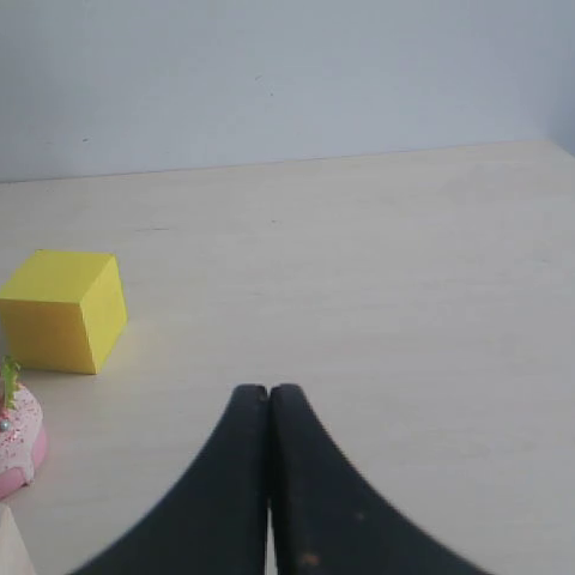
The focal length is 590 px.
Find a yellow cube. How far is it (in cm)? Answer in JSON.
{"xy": [62, 309], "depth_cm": 36.1}
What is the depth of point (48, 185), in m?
0.652
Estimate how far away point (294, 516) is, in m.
0.072
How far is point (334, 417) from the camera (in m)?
0.353
